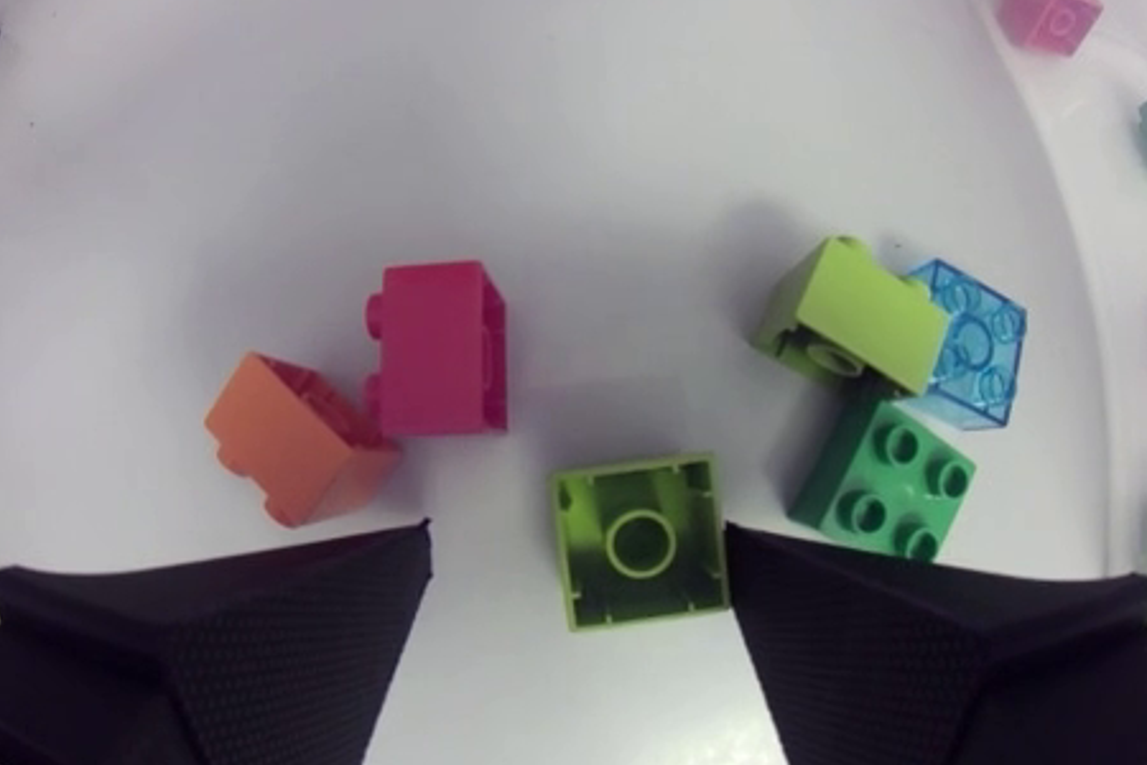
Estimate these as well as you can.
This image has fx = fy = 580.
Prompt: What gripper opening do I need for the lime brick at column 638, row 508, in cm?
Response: Approx. 3.2 cm

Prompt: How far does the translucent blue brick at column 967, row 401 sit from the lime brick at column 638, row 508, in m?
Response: Approx. 0.080 m

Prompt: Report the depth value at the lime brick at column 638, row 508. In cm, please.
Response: Approx. 11.2 cm

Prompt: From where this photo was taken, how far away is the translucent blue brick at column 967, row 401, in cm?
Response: Approx. 11.2 cm

